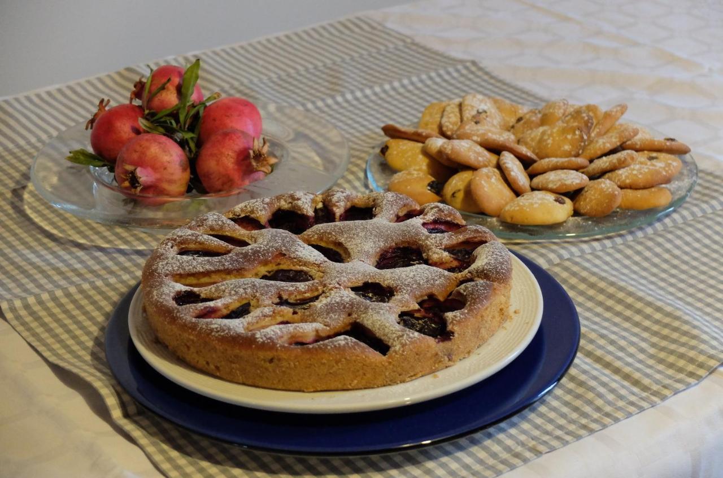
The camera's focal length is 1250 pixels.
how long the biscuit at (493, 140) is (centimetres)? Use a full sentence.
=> At full length, the biscuit at (493, 140) measures close to 7.8 cm.
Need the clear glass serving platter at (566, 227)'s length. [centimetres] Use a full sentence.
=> At full length, the clear glass serving platter at (566, 227) measures close to 27.4 cm.
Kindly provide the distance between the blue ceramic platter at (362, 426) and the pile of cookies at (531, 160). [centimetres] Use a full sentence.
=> Measured point to point, the blue ceramic platter at (362, 426) and the pile of cookies at (531, 160) are 42.0 cm apart.
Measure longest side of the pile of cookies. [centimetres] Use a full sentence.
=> Judging from the image, the pile of cookies is about 28.3 cm long.
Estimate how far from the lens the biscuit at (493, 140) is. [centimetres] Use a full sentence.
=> The distance between the lens and the biscuit at (493, 140) is 117.7 cm.
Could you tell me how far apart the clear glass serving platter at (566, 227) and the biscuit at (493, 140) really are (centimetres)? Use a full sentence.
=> The direct distance between the clear glass serving platter at (566, 227) and the biscuit at (493, 140) works out to 11.8 cm.
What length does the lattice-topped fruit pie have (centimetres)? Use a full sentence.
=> In real life, the lattice-topped fruit pie is about 26.5 cm long.
